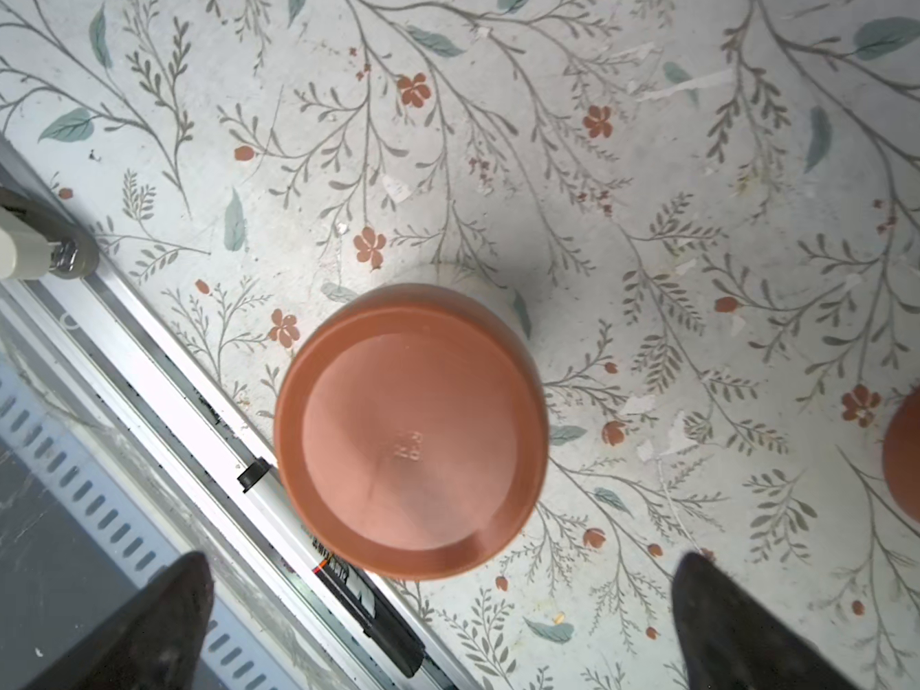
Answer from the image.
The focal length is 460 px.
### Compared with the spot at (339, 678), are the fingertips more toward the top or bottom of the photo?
top

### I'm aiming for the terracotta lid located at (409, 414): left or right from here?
left

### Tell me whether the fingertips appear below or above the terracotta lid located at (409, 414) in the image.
below

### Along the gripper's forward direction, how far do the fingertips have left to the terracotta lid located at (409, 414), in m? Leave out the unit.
0.040

